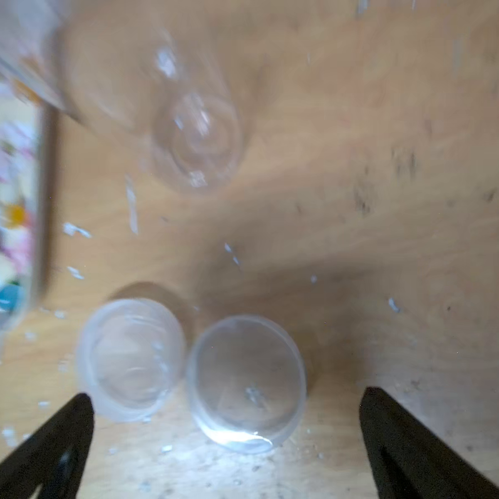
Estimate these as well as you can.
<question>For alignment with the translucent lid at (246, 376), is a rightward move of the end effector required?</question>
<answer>Yes.</answer>
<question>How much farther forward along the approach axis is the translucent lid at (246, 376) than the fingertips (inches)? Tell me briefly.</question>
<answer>1.2 inches along the approach axis.</answer>
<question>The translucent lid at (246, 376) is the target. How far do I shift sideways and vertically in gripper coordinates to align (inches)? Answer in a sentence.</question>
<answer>The gripper should go 0.4 inches right and 0.9 inches down.</answer>
